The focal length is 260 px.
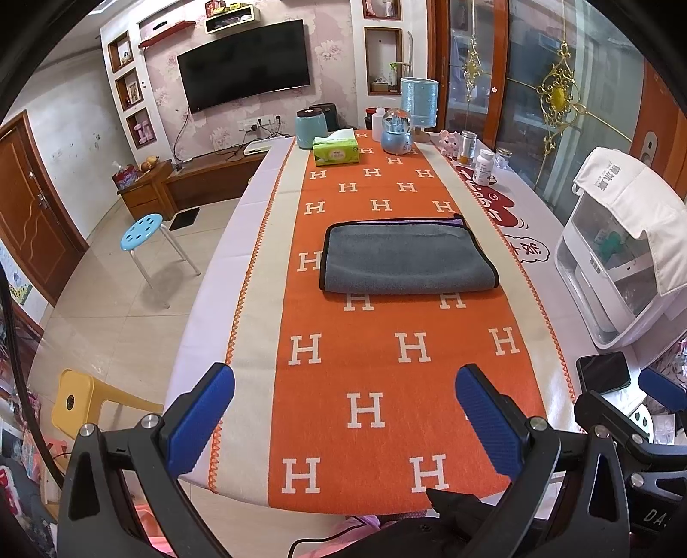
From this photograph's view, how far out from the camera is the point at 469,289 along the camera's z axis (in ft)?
1.306

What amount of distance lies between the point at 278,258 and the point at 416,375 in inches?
12.51

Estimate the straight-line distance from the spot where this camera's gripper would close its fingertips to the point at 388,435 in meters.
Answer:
0.211

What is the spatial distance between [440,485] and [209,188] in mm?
2448

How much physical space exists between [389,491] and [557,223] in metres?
0.736

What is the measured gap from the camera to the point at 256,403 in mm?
314

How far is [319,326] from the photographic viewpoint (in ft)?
1.263

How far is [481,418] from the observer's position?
0.083 metres

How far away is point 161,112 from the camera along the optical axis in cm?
161.0

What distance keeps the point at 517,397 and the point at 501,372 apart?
4.6 centimetres

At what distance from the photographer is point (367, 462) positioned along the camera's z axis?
261 millimetres

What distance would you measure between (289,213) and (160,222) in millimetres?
1080

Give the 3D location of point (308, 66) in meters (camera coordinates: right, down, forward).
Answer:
(-0.267, -1.813, 1.545)

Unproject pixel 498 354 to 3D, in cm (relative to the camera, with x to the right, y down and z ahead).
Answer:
(23.0, 9.3, 33.1)

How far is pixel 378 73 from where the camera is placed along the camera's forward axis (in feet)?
5.186

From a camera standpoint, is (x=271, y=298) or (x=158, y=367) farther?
(x=158, y=367)

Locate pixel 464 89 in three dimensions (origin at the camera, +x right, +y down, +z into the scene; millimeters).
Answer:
(655, -1073, 990)

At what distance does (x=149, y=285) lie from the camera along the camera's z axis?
4.717 ft

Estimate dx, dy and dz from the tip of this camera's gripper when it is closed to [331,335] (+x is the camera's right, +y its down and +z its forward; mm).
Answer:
(-15, 29, 243)

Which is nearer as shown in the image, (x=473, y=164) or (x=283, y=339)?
(x=283, y=339)

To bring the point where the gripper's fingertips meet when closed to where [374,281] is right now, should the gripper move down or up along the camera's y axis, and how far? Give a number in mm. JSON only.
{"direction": "up", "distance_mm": 49}

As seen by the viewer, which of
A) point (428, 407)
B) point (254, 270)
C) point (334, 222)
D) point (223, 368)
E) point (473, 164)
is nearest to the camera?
point (223, 368)

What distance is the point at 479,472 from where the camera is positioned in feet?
0.761

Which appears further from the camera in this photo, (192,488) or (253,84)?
(253,84)

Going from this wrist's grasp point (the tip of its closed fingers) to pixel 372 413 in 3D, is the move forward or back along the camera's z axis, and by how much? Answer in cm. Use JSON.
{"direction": "forward", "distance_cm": 16.9}

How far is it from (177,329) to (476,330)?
59.04 inches

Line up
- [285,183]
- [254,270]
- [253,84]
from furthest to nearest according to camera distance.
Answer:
[253,84], [285,183], [254,270]
